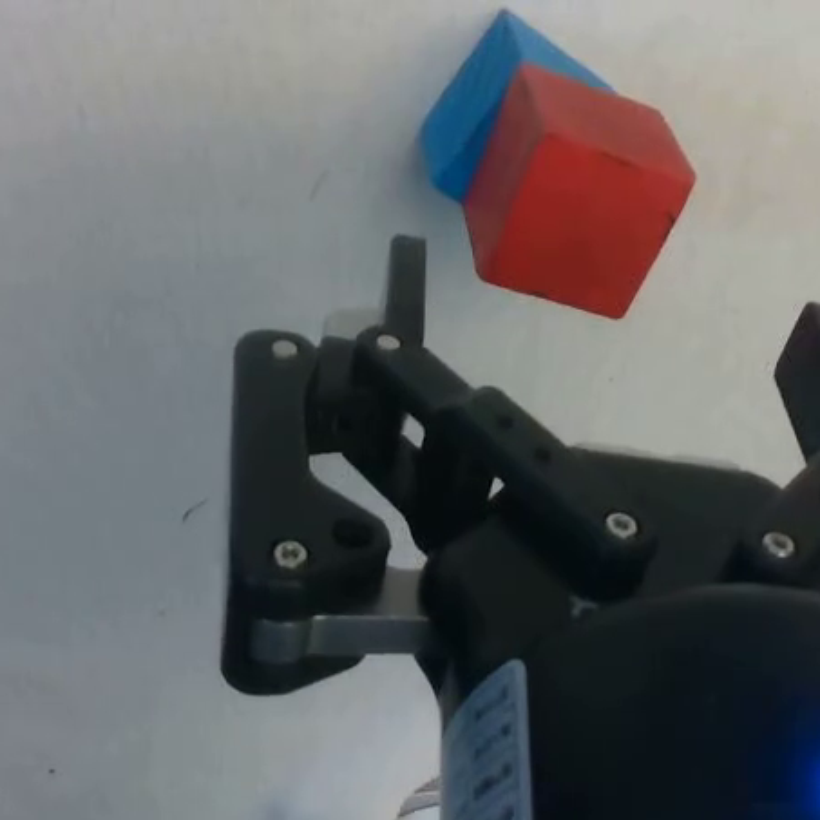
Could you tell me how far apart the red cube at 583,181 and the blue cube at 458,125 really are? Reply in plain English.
~72 millimeters
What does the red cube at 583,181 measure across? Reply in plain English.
roughly 63 millimeters
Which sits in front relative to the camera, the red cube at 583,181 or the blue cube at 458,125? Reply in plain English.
The red cube is the nearer one.
